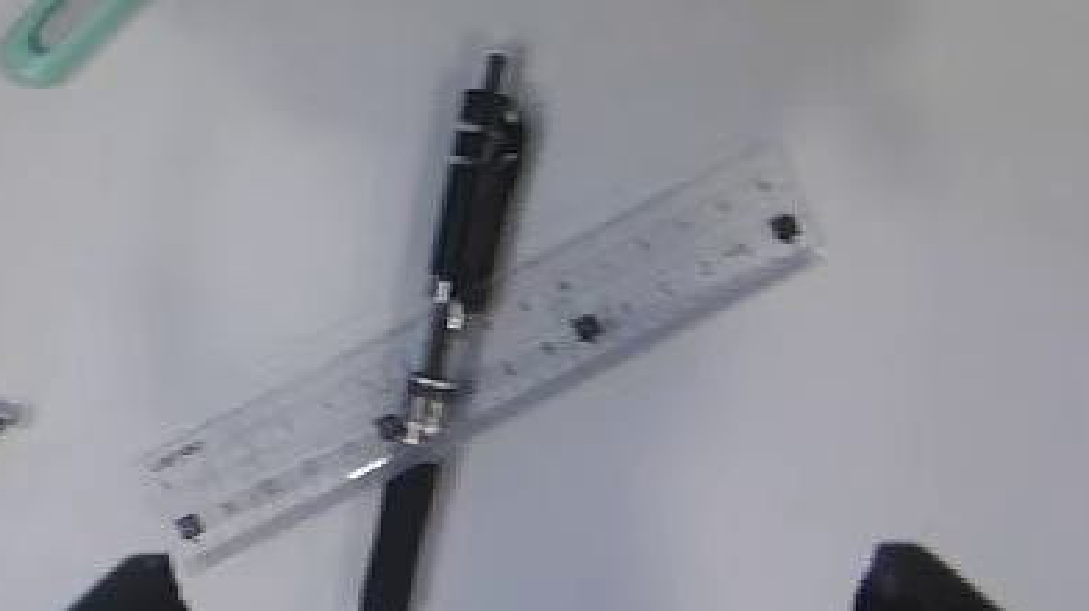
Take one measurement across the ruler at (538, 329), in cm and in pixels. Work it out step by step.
Real span ≈ 15.9 cm
Opposite edges: (164, 520), (798, 198)
Apparent span = sqrt((798 - 164)^2 + (520 - 198)^2) = 711 px
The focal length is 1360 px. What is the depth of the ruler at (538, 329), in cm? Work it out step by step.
Depth = focal length * real span / apparent span = 1360 * 15.9 / 711 = 30.4 cm
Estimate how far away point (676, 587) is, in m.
0.311
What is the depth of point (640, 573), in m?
0.312
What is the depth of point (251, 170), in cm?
32.0
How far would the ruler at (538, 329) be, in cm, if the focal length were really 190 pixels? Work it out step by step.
Depth = focal length * real span / apparent span = 190 * 15.9 / 711 = 4.2 cm
